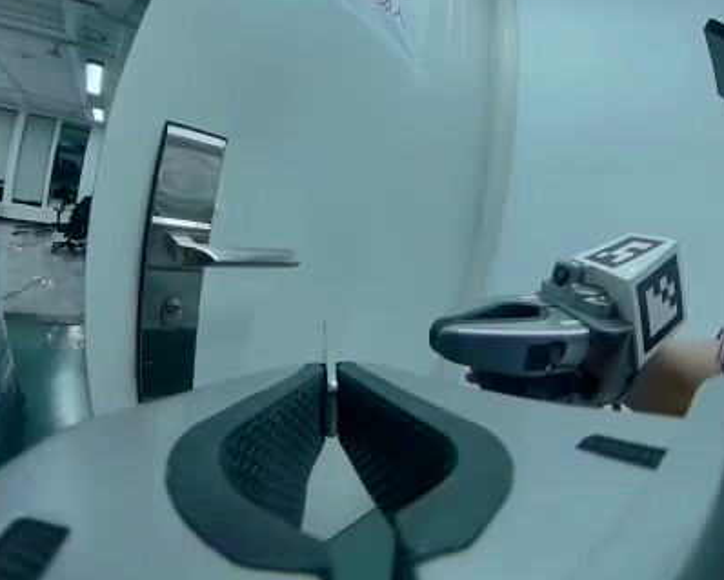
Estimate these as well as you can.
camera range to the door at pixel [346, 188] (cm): 41
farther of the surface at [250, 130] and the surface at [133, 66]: surface at [250, 130]
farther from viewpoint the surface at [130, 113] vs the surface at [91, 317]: surface at [91, 317]
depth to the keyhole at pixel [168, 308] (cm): 27
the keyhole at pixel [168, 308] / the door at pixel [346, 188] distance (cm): 30
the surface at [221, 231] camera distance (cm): 29
